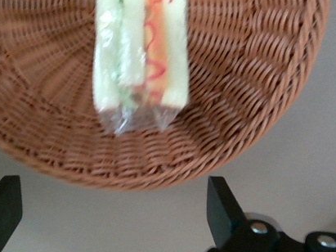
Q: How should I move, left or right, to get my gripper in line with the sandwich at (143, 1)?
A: Right.
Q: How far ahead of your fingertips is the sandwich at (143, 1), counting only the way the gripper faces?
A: 2.1cm.
